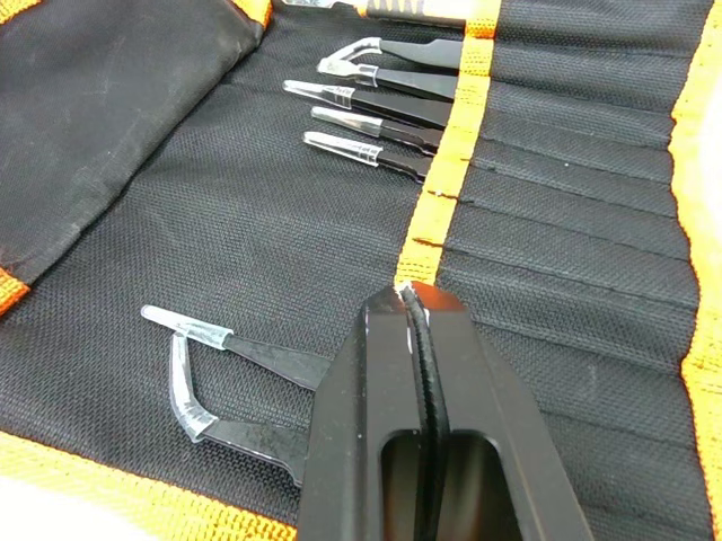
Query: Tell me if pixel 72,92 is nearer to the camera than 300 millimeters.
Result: Yes
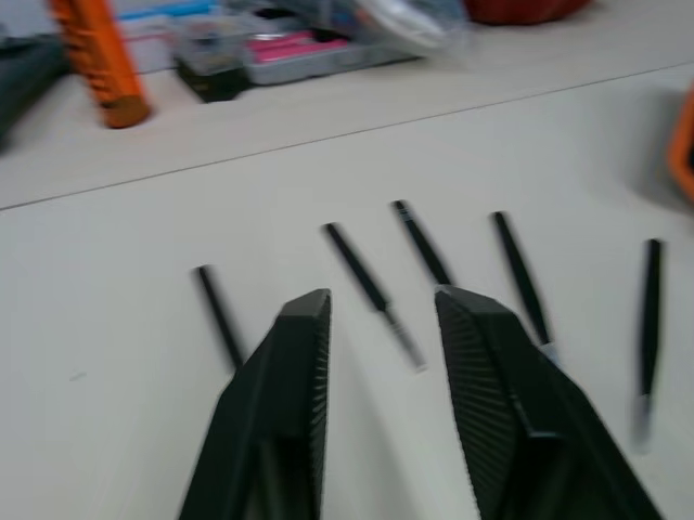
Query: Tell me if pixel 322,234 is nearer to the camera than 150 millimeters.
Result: No
